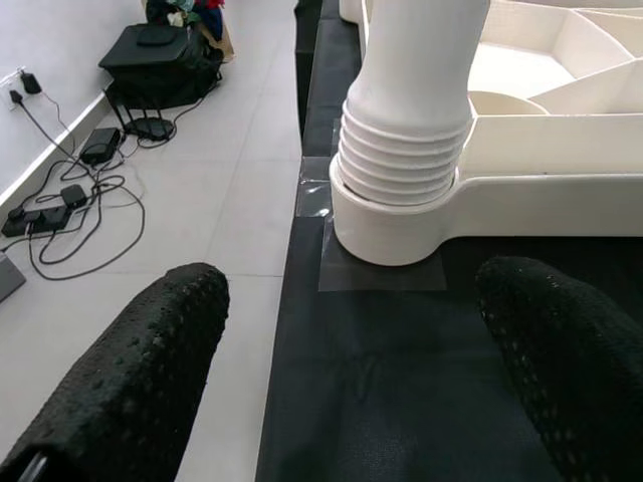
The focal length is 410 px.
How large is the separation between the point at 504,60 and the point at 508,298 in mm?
356

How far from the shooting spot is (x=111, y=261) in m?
1.169

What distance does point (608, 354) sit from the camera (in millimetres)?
63

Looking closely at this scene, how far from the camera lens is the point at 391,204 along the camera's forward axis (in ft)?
0.610

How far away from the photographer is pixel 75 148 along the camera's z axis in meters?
1.544

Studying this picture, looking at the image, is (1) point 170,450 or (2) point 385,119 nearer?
(1) point 170,450

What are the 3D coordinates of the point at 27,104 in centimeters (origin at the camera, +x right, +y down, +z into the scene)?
(-97.8, -44.4, 134.3)

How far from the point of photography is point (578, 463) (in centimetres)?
6.6

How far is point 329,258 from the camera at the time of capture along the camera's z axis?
8.54 inches

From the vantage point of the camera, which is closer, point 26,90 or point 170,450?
point 170,450

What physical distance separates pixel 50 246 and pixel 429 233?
1.346 metres

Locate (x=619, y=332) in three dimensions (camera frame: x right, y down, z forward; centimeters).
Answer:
(4.7, 1.5, 6.5)

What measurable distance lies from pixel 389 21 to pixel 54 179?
5.311 ft

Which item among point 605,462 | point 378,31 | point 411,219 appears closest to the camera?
point 605,462

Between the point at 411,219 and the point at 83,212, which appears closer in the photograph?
the point at 411,219

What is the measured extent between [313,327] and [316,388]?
0.095 ft

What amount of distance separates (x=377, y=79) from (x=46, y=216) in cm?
142.0

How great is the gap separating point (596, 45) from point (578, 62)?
0.064ft

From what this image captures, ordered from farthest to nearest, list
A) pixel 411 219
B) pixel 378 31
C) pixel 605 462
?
1. pixel 411 219
2. pixel 378 31
3. pixel 605 462

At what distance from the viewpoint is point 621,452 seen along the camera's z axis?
0.068 metres

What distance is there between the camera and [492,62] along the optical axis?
1.200 feet

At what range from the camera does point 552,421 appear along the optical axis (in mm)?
72

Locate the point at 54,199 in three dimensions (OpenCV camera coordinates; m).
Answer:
(-0.899, -0.133, 1.358)
